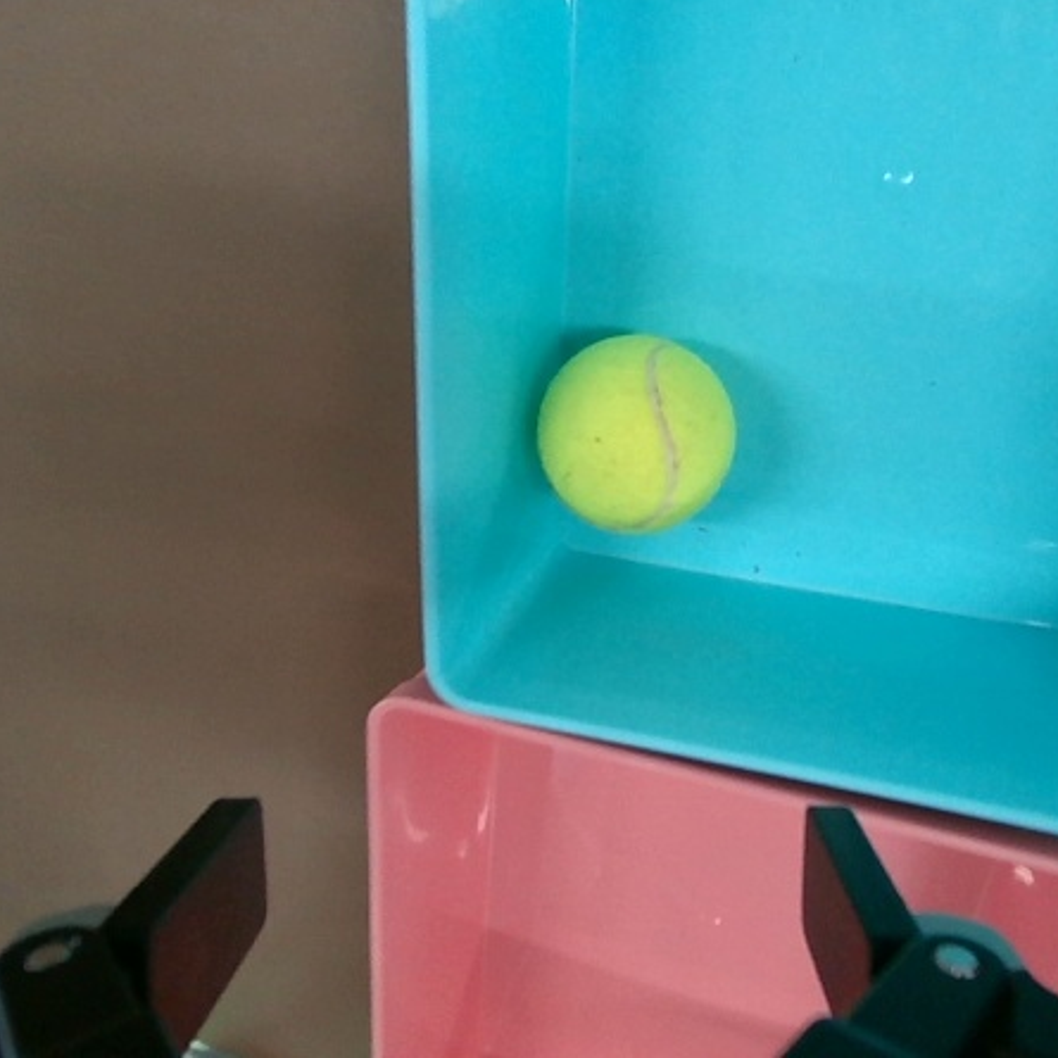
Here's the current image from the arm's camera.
Input: Tell me if the tennis ball located at (635, 414) would slide into a 0.1 m opening without touching the sides.
1) No 2) Yes
Output: 2
